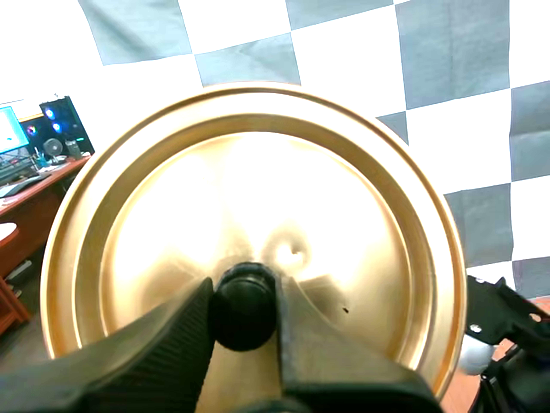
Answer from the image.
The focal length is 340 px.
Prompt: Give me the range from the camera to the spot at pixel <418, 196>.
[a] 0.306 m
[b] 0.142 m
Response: [b]

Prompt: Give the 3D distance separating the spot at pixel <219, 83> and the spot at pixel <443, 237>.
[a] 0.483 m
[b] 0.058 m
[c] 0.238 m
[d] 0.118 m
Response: [a]

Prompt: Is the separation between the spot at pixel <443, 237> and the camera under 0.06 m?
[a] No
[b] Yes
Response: [a]

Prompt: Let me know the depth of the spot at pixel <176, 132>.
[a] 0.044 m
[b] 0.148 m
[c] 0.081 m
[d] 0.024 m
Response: [b]

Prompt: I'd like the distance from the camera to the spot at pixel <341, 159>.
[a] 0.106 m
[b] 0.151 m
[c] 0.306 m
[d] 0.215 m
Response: [b]

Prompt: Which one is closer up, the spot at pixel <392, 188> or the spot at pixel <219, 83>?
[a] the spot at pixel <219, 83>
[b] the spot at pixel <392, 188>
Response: [b]

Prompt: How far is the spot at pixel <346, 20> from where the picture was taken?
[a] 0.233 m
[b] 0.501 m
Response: [b]

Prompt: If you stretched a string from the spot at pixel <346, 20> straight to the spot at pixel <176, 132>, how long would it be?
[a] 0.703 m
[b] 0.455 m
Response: [b]

